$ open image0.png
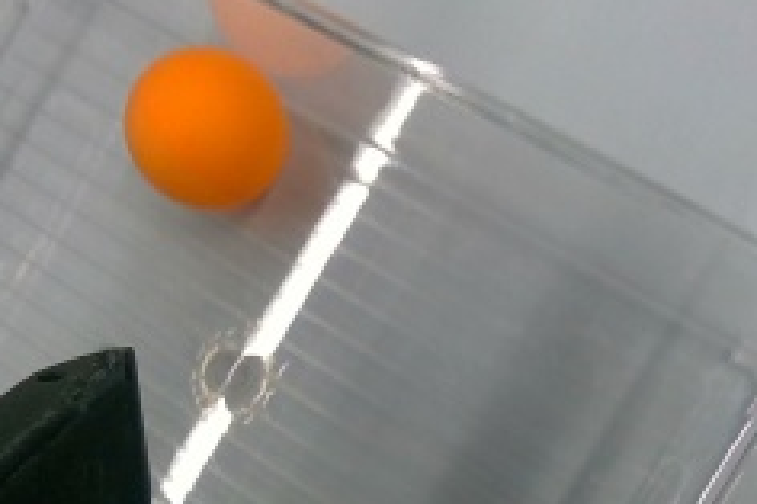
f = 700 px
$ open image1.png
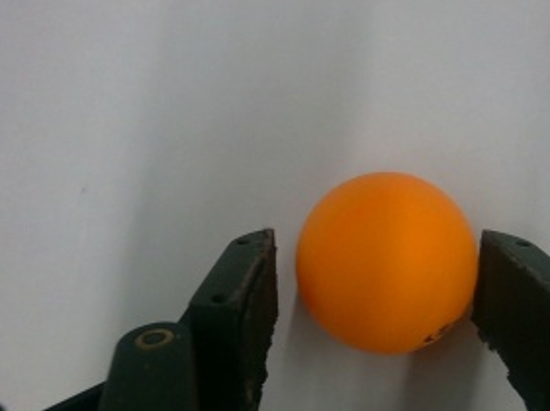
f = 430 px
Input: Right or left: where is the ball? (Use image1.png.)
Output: right
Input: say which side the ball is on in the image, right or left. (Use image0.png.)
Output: left
